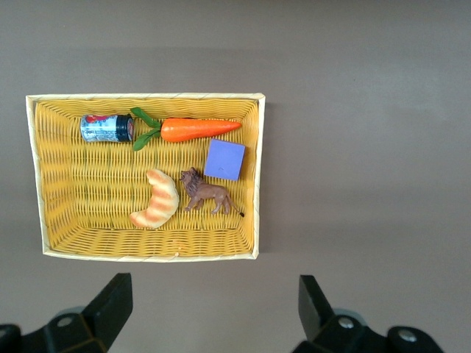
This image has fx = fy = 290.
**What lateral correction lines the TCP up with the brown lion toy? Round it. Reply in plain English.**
Roughly 6 cm left for the brown lion toy.

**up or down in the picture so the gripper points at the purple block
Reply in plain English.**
That's a move up.

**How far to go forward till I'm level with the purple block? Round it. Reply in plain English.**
33 cm along the approach axis.

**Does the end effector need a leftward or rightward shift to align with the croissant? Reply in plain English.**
From what I can see, left.

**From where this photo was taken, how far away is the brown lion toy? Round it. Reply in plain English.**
Roughly 52 cm from the viewpoint.

